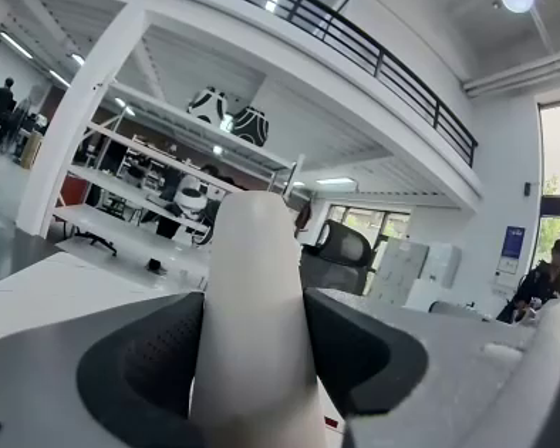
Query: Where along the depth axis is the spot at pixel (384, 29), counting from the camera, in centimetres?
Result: It's roughly 237.6 cm from the lens.
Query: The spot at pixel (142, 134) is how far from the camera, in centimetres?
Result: About 532.8 cm.
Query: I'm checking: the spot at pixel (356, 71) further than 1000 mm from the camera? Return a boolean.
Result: true
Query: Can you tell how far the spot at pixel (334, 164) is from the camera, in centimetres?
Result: 397.0 cm or so.
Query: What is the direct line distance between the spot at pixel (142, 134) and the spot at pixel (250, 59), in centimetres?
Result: About 551.3 cm.
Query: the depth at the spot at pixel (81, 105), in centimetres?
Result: About 115.7 cm.
